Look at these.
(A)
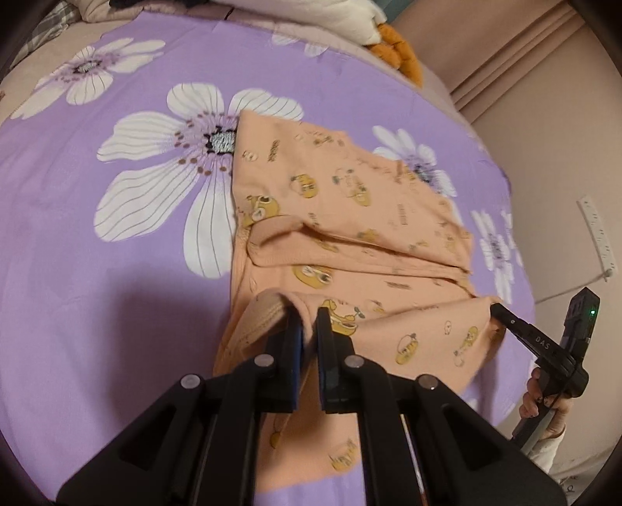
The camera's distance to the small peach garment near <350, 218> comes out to 8.4 in.
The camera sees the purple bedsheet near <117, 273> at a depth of 4.4 in.
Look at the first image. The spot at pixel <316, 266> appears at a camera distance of 7.2 in.
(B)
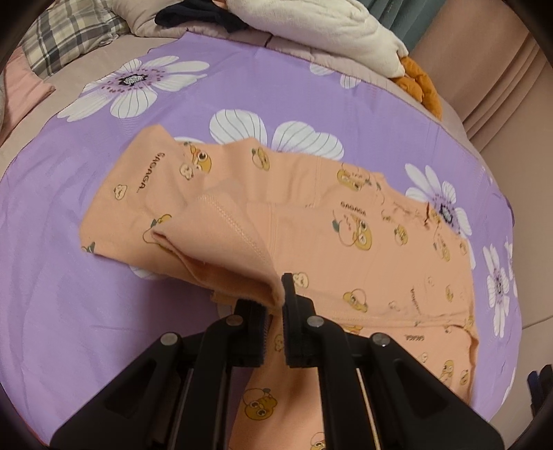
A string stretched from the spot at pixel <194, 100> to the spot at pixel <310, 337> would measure 11.2 in.
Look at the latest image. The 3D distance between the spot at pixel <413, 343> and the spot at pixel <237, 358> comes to 7.5 in.
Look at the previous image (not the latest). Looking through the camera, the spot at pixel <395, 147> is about 14.7 in away.
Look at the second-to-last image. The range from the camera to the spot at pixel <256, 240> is 6.2 in.
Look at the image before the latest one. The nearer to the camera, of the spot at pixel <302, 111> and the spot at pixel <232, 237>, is the spot at pixel <232, 237>.
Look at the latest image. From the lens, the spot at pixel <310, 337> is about 2.8 in away.
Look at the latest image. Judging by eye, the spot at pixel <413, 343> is 6.2 in from the camera.
